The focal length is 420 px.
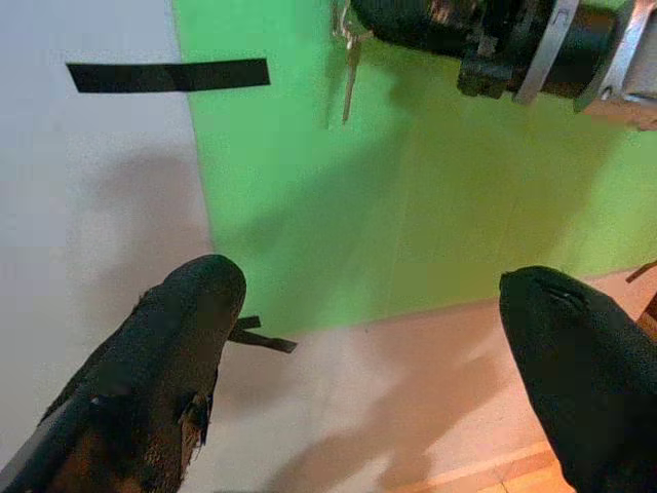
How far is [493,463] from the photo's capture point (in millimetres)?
803

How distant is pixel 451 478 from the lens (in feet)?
2.516

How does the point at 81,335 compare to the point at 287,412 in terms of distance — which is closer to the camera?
the point at 81,335

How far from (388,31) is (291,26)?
6.6 centimetres

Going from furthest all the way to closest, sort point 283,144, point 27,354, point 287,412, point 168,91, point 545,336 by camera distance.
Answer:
point 287,412 > point 27,354 > point 283,144 > point 168,91 > point 545,336

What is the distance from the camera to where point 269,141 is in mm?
305

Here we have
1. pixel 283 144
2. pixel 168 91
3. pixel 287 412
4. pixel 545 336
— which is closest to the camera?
pixel 545 336

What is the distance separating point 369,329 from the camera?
45.6 centimetres

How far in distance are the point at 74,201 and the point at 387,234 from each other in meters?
0.251

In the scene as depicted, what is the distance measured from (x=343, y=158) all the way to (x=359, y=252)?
9.7cm

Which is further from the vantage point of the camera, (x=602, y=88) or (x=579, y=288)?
(x=602, y=88)

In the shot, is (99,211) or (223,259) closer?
(223,259)

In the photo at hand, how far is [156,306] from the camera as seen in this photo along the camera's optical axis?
0.240 feet

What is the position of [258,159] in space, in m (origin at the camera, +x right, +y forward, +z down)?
(-0.056, 0.311, -0.064)

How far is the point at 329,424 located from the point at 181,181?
1.261 ft

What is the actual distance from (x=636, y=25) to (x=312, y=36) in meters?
0.174

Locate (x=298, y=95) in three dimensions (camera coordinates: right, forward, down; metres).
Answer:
(-0.024, 0.290, -0.105)

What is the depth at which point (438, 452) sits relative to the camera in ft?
2.303

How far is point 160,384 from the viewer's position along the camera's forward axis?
0.062m

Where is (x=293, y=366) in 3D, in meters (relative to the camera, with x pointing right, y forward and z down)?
(-0.044, 0.457, 0.130)

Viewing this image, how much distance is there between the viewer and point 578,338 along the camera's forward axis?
0.236ft

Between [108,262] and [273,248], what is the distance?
5.12 inches

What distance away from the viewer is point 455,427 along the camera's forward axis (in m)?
0.663
